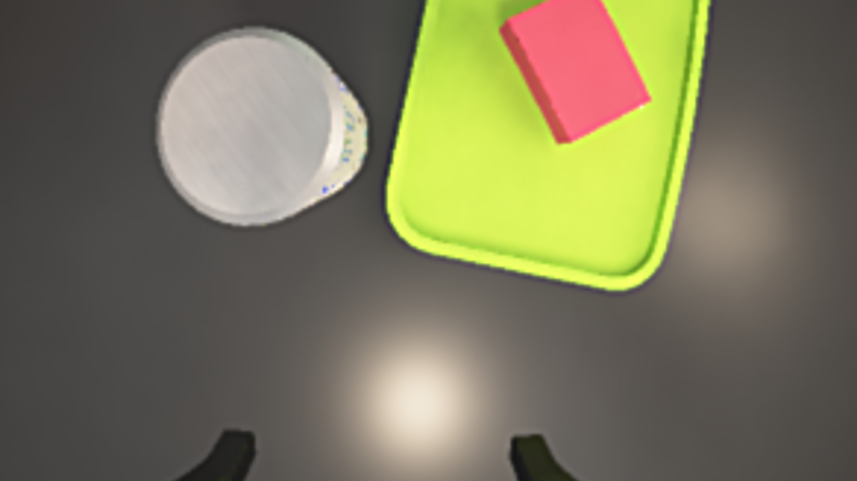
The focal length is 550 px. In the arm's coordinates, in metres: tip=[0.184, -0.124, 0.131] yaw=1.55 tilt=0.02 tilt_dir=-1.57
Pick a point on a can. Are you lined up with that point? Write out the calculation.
Can: at (256, 127)
Going straight down, the gripper lands at: (393, 279)
Gap right in the picture ≈ -0.044 m
Gap up in the picture ≈ 0.076 m
Picture right, in the arm's axes = (cos(yaw), sin(yaw)) = (cos(1.55), sin(1.55)) = (0.021, 1.000)
Picture up, in the arm's axes = (-sin(yaw), cos(yaw)) = (-1.000, 0.021)
Move = gap right × picture right + gap up × picture up = -0.044 × (0.021, 1.000) + 0.076 × (-1.000, 0.021) = (-0.077, -0.042) m
New position = tip + move = (0.184, -0.124) + (-0.077, -0.042) = (0.107, -0.166) m
Distance to move = √((-0.077)² + (-0.042)²) = 0.088 m
Lined up (within 0.02 m)? 0.088 ≥ 0.02, so no
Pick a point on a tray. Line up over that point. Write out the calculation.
Tray: at (488, 118)
Going straight down, the gripper lands at: (393, 279)
Gap right in the picture ≈ 0.049 m
Gap up in the picture ≈ 0.089 m
Picture right, in the arm's axes = (cos(yaw), sin(yaw)) = (cos(1.55), sin(1.55)) = (0.021, 1.000)
Picture up, in the arm's axes = (-sin(yaw), cos(yaw)) = (-1.000, 0.021)
Move = gap right × picture right + gap up × picture up = 0.049 × (0.021, 1.000) + 0.089 × (-1.000, 0.021) = (-0.088, 0.051) m
New position = tip + move = (0.184, -0.124) + (-0.088, 0.051) = (0.096, -0.073) m
Distance to move = √((-0.088)² + 0.051²) = 0.102 m
Lined up before moving (within 0.02 m)? 0.102 ≥ 0.02, so no
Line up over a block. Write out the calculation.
Block: at (573, 63)
Going straight down, the gripper lands at: (393, 279)
Gap right in the picture ≈ 0.089 m
Gap up in the picture ≈ 0.117 m
Picture right, in the arm's axes = (cos(yaw), sin(yaw)) = (cos(1.55), sin(1.55)) = (0.021, 1.000)
Picture up, in the arm's axes = (-sin(yaw), cos(yaw)) = (-1.000, 0.021)
Move = gap right × picture right + gap up × picture up = 0.089 × (0.021, 1.000) + 0.117 × (-1.000, 0.021) = (-0.115, 0.091) m
New position = tip + move = (0.184, -0.124) + (-0.115, 0.091) = (0.069, -0.033) m
Distance to move = √((-0.115)² + 0.091²) = 0.147 m
Lined up before moving (within 0.02 m)? 0.147 ≥ 0.02, so no
